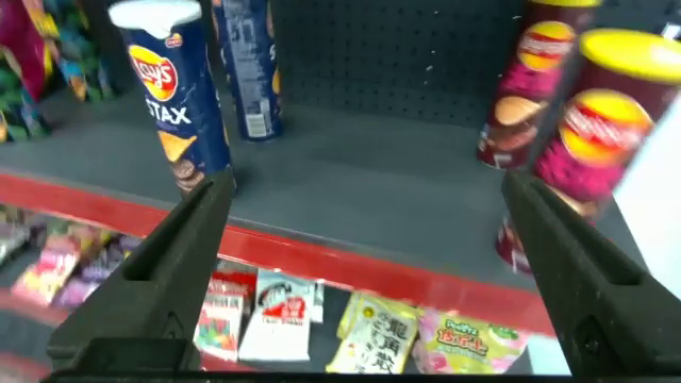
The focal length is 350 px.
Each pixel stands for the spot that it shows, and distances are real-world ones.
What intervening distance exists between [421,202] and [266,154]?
0.217m

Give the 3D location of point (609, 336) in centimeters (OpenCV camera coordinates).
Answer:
(5.7, 3.0, 7.5)

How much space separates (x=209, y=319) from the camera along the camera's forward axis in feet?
2.351

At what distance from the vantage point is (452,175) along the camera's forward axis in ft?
1.468

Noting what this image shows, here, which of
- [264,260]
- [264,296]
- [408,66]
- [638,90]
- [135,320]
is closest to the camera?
[135,320]

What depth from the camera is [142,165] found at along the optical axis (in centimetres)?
46.5

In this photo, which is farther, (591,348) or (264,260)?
(264,260)

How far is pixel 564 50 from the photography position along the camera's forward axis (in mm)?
347

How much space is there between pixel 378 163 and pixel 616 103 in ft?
0.929

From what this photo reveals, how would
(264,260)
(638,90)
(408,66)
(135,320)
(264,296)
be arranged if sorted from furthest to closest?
(264,296) → (408,66) → (264,260) → (638,90) → (135,320)

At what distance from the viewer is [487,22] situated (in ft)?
1.460

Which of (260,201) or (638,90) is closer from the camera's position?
(638,90)

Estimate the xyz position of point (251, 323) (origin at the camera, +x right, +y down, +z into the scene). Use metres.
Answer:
(-0.178, 0.264, 0.707)

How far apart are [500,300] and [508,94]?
22.2 centimetres

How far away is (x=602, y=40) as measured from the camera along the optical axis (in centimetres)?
22.2

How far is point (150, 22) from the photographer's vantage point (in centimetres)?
24.6

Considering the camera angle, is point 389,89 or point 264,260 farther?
point 389,89

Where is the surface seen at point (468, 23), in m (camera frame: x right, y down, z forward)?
(0.167, -0.220, 0.452)

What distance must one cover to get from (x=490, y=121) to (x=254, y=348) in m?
0.583

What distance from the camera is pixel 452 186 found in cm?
43.0

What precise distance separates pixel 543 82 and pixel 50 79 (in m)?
0.770

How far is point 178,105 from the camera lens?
0.289 metres

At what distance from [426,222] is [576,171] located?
0.164 metres
